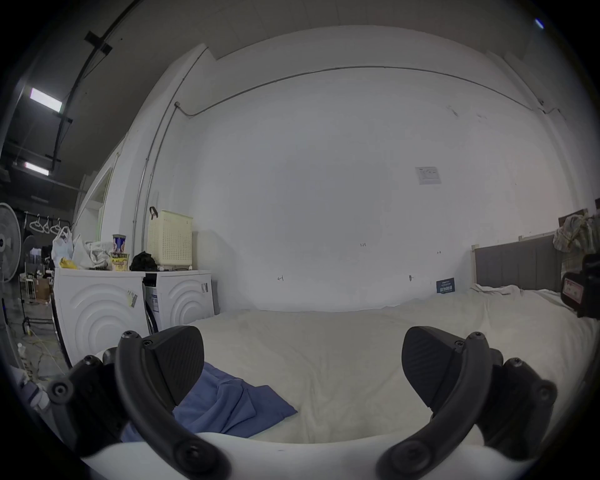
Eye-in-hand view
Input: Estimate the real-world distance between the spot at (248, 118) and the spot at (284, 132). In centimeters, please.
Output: Around 58.8 cm, point to point.
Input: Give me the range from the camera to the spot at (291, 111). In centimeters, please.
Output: Somewhere near 154.7 cm.
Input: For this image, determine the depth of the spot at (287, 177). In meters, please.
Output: Its depth is about 1.449 m.
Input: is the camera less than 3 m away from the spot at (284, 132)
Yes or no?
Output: Yes.
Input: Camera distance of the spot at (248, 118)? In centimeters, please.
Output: Close to 167.8 cm.
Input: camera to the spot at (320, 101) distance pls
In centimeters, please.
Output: Maybe 149.1 cm.
